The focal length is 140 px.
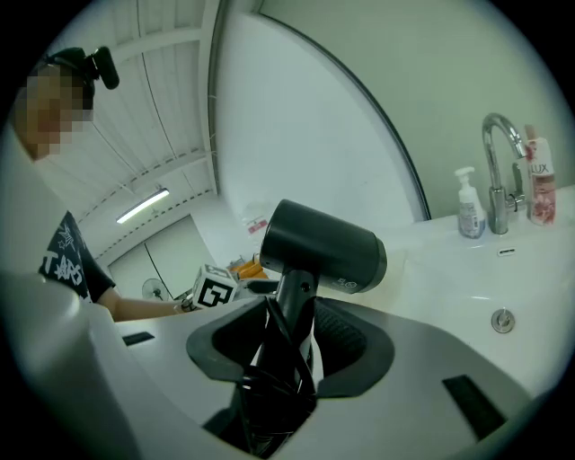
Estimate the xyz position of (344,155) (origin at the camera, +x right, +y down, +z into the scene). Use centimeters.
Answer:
(21.7, -28.8, 46.1)

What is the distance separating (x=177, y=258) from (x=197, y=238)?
85.8 cm

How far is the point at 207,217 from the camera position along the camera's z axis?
11.765 ft

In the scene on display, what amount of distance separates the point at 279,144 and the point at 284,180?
0.232m

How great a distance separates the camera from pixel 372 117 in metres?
0.340

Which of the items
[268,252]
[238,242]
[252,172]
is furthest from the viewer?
[238,242]

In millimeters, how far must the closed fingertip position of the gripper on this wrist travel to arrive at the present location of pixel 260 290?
237

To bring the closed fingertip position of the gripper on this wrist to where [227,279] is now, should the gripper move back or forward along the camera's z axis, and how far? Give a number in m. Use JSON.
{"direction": "forward", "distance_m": 0.113}

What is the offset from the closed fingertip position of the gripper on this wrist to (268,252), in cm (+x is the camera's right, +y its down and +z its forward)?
(-1.0, -3.4, 1.1)

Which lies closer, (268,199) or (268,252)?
(268,252)

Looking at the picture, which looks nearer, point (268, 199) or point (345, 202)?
point (345, 202)

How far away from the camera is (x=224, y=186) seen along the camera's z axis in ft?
9.562

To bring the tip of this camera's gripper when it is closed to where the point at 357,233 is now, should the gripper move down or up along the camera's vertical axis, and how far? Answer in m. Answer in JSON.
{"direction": "up", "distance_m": 0.051}

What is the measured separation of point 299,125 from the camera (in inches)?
21.58

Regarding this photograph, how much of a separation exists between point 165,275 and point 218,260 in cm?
176.6

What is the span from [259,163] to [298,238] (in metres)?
1.127

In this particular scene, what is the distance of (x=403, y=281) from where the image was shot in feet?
0.878

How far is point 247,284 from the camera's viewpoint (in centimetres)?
30.3

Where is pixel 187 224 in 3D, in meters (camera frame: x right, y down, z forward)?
(-2.947, -0.195, 3.441)

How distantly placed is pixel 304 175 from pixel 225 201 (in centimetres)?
351.8

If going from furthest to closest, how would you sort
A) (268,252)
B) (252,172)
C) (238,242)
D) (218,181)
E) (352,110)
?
1. (238,242)
2. (218,181)
3. (252,172)
4. (352,110)
5. (268,252)

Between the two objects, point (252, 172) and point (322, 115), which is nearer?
point (322, 115)

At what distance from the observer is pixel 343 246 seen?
110mm

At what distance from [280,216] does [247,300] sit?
0.241 feet

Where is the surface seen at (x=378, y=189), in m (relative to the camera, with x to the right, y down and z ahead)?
(0.318, -0.146, 0.414)

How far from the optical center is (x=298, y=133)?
0.578 m

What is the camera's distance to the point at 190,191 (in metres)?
3.121
